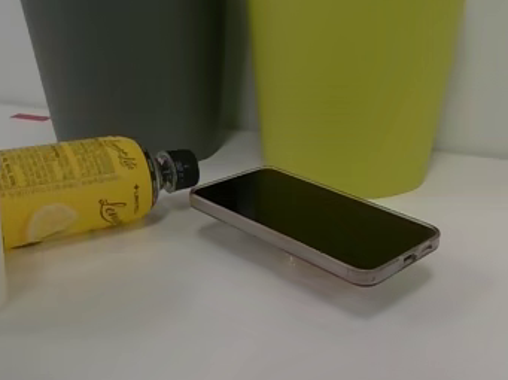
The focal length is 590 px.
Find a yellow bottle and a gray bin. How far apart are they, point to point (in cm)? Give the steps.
Yellow bottle: pixel (35, 195), depth: about 37.2 cm
Gray bin: pixel (119, 9), depth: about 46.8 cm
Difference across the image: about 16.1 cm
Depth difference = 46.8 - 37.2 = 9.6 cm
Total distance = sqrt(difference across the image^2 + depth difference^2) = sqrt(16.1^2 + 9.6^2) = 18.7 cm
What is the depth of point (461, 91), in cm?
62.5
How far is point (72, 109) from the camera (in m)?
0.521
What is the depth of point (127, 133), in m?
0.531
